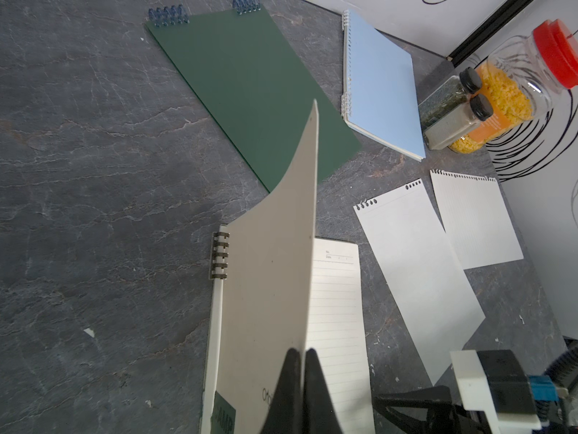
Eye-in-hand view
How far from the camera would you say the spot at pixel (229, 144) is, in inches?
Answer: That's 11.7 in.
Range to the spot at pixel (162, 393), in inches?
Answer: The spot at pixel (162, 393) sits about 8.1 in away.
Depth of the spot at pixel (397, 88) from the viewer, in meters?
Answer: Estimated at 0.480 m.
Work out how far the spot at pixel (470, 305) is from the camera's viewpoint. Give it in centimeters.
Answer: 39.2 cm or so.
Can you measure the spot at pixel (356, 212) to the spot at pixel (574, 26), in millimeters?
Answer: It's about 650 mm.
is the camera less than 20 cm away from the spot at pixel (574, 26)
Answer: No
